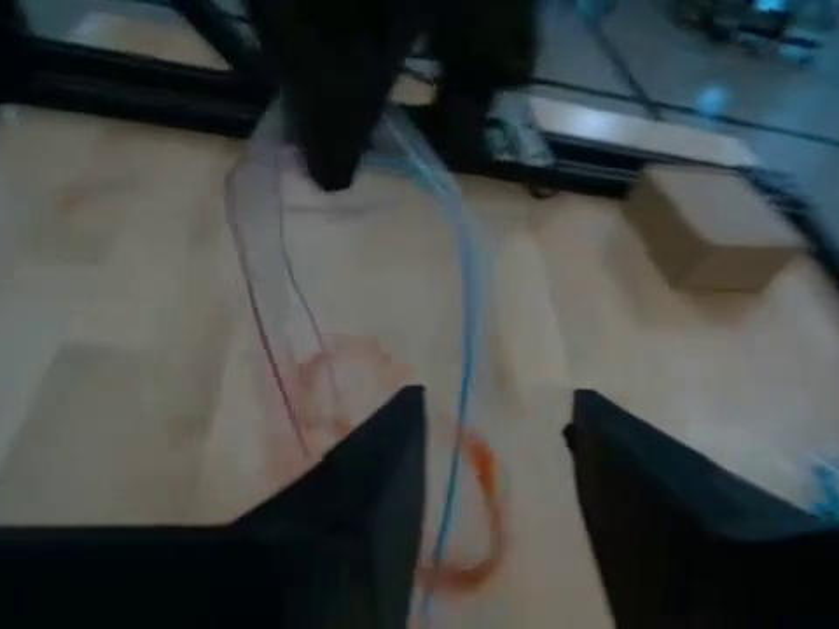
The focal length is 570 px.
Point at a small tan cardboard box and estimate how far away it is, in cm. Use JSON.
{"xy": [722, 241], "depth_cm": 44.5}
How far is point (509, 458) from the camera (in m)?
0.323
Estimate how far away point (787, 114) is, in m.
3.186
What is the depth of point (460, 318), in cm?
39.0
